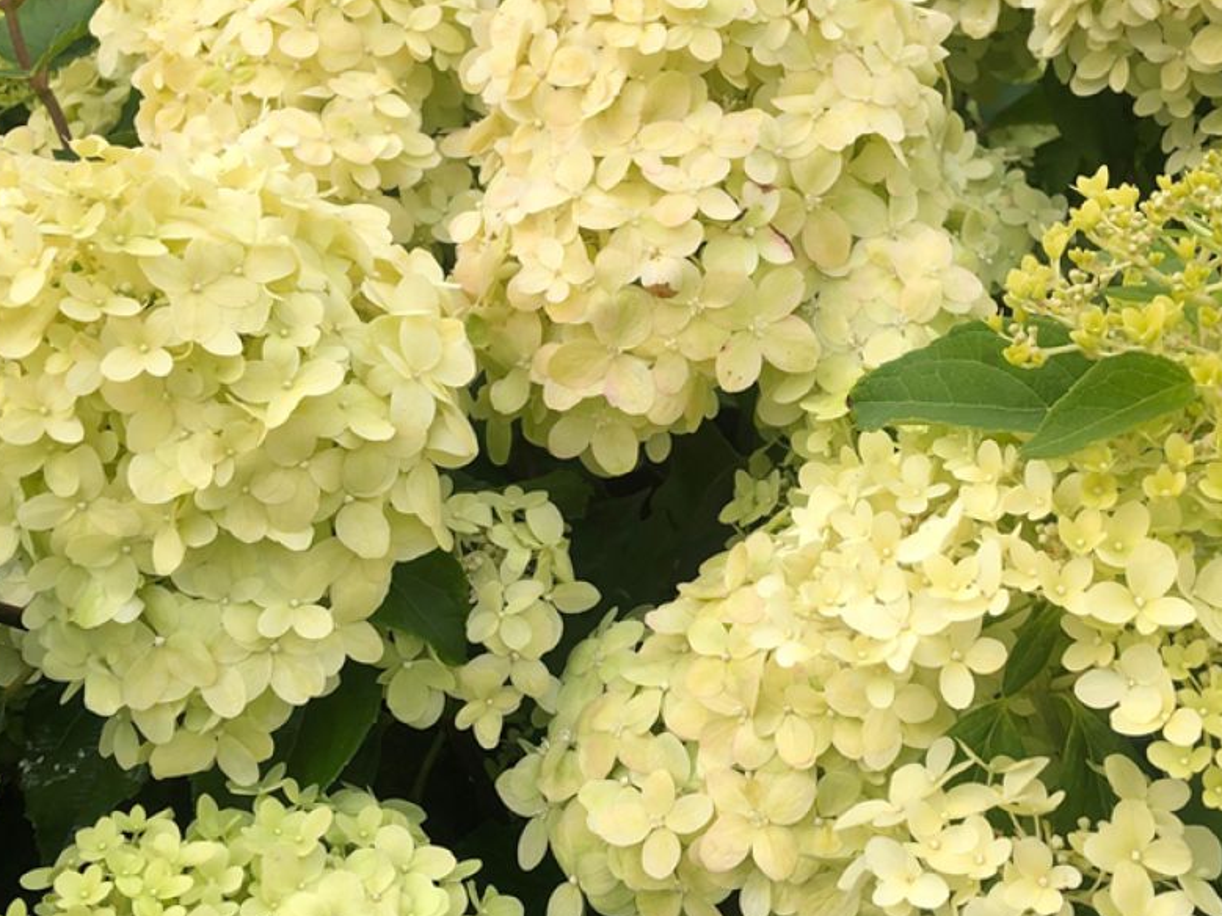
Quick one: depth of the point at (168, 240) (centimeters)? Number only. 74.3
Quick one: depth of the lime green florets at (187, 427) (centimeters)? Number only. 74.0
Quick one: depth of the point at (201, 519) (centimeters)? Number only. 74.7
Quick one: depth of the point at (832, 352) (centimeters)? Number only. 83.4
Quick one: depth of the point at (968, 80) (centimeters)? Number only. 104.1
